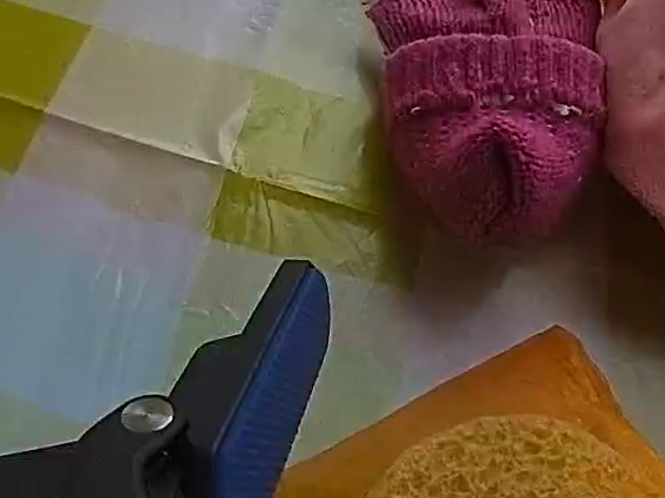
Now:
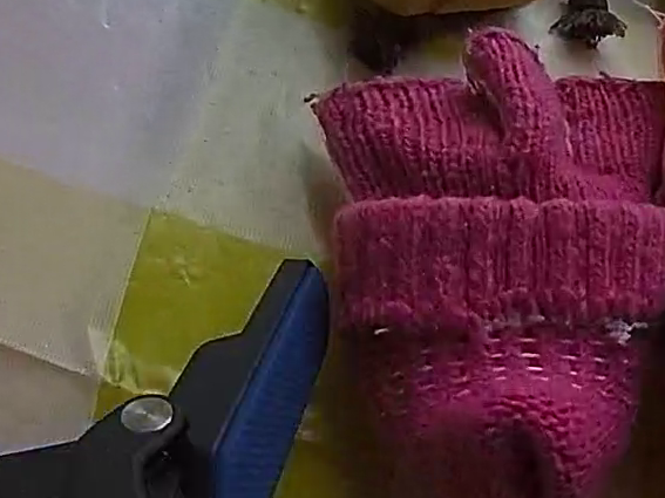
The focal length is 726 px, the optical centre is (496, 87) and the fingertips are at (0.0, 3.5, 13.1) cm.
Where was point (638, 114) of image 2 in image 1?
[579, 13]
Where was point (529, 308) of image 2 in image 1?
[504, 92]
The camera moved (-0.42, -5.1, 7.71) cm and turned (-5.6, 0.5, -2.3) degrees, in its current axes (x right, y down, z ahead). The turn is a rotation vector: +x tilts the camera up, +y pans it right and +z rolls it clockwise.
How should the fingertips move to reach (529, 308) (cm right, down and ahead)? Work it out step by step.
In image 1: (504, 92)
Lens distortion: small
With the camera's turn undone = (504, 92) rotated by (5.6, -0.5, 2.3) degrees = (499, 21)
Parallax in y = 21 - 308 = -287 px
Pixels from centre = 21 - 87 = -66 px
Depth = (focal length · move down - pixels from centre · move ahead) / parallax = (726 · (-5.1) - (-66) · 7.71) / (-287) = (-3702.6 - (-508.86)) / (-287) = -3193.74 / (-287) = 11.1 cm
Right of the camera = (x - centre x) · depth / focal length = (529 - 496) · 11.1 / 726 = 0.5 cm
Down from the camera = (y - centre y) · depth / focal length = (308 - 87) · 11.1 / 726 = 3.4 cm
From the fingertips = (right, down, depth) - fingertips = (0.5, 3.4, 11.1) - (0.0, 3.5, 13.1) = (0.5, -0.1, -2.0) cm
Is that point where the fingertips would close? yes
